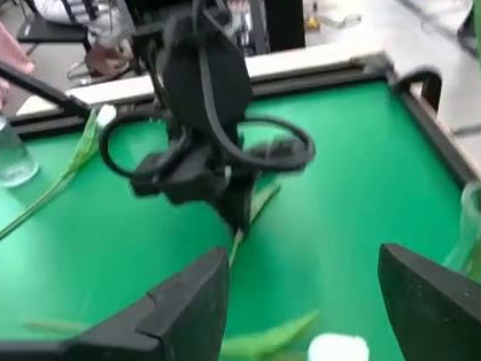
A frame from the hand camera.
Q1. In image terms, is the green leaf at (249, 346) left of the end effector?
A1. Yes

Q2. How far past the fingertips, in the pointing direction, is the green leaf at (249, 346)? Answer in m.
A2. 0.149m

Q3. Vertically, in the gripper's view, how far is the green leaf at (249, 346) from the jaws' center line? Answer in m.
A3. Down: 0.167m

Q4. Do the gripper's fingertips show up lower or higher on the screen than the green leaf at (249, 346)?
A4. Higher

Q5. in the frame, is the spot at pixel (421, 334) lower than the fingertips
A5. Yes

